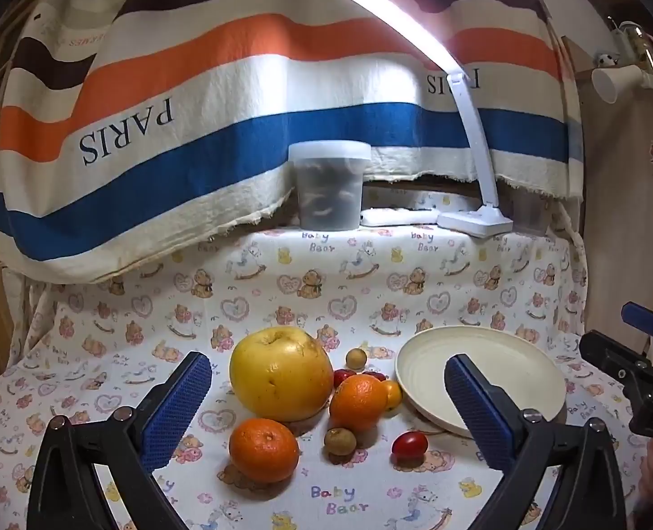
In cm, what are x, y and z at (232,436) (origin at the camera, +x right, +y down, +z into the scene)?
(-6.4, 11.6, 15.3)

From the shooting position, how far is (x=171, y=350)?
0.305 metres

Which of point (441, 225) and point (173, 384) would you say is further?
point (441, 225)

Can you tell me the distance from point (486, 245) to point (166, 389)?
0.389 m

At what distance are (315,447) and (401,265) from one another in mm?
229

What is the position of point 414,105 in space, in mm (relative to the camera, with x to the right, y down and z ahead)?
(120, -221, 323)

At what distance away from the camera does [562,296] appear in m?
0.365

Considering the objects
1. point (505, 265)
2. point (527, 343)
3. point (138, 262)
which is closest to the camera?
point (138, 262)

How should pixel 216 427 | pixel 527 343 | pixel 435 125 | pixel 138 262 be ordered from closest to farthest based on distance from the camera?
pixel 216 427, pixel 138 262, pixel 527 343, pixel 435 125

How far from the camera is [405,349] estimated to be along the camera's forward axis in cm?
29.0

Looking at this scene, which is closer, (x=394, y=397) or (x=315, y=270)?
(x=394, y=397)

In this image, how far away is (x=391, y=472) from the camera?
0.159 m

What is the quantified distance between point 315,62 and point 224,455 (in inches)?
18.46

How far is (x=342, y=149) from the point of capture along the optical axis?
0.291 meters

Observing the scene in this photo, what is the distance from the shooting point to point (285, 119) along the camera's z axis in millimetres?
303

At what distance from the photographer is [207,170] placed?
0.258 metres

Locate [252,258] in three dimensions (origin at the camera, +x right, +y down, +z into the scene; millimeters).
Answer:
(-84, -8, 308)

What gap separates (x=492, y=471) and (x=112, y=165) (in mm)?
466

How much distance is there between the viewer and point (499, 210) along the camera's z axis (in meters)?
0.385

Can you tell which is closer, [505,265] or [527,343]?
[527,343]

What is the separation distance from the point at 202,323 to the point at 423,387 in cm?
27.0

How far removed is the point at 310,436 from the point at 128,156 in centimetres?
33.7

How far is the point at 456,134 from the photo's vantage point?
0.382 metres
